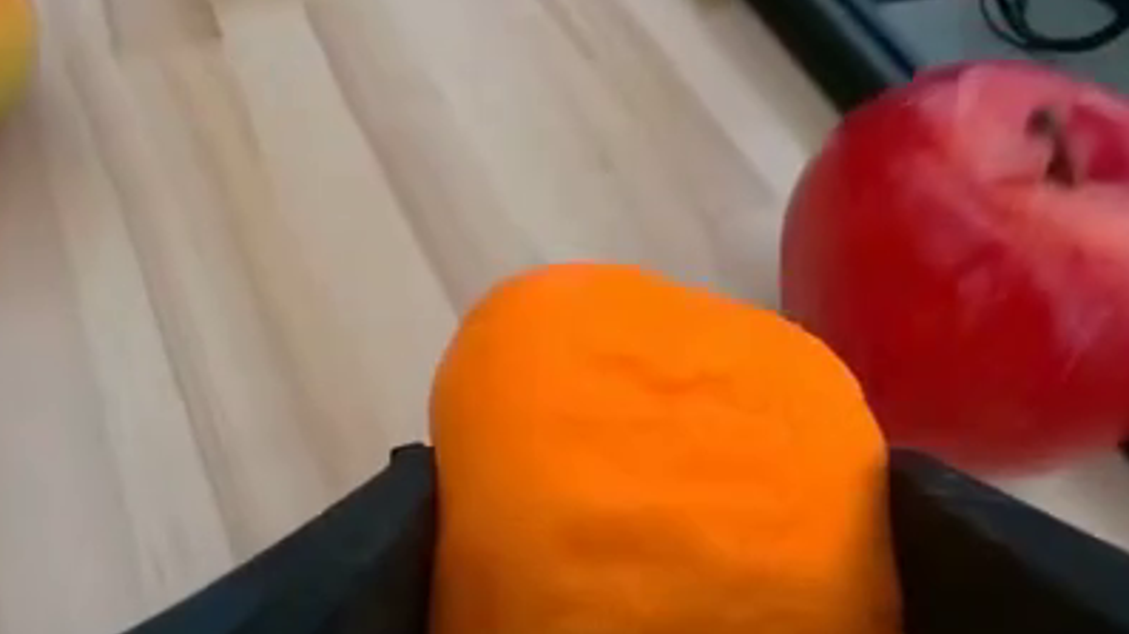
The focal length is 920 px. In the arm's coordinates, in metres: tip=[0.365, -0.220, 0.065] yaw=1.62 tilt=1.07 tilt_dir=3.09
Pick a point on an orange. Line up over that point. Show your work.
Orange: pixel (652, 518)
Spot straight below the gripper: (675, 481)
Offset right in the picture ~ -0.007 m
Offset up in the picture ~ -0.014 m
Picture right, in the arm's axes = (cos(yaw), sin(yaw)) = (cos(1.62), sin(1.62)) = (-0.049, 0.999)
Picture up, in the arm's axes = (-sin(yaw), cos(yaw)) = (-0.999, -0.049)
Move = offset right * picture right + offset up * picture up = -0.007 * (-0.049, 0.999) + (-0.014) * (-0.999, -0.049) = (0.014, -0.006) m
New position = tip + move = (0.365, -0.220) + (0.014, -0.006) = (0.379, -0.226) m
Length of the move = sqrt(0.014**2 + (-0.006)**2) = 0.015 m
Lined up before the move (within 0.02 m)? 0.015 < 0.02, so yes
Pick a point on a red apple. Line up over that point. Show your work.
Red apple: pixel (1008, 251)
Spot straight below the gripper: (675, 481)
Offset right in the picture ~ 0.059 m
Offset up in the picture ~ 0.049 m
Picture right, in the arm's axes = (cos(yaw), sin(yaw)) = (cos(1.62), sin(1.62)) = (-0.049, 0.999)
Picture up, in the arm's axes = (-sin(yaw), cos(yaw)) = (-0.999, -0.049)
Move = offset right * picture right + offset up * picture up = 0.059 * (-0.049, 0.999) + 0.049 * (-0.999, -0.049) = (-0.052, 0.057) m
New position = tip + move = (0.365, -0.220) + (-0.052, 0.057) = (0.313, -0.163) m
Length of the move = sqrt((-0.052)**2 + 0.057**2) = 0.077 m
Lined up before the move (within 0.02 m)? 0.077 >= 0.02, so no
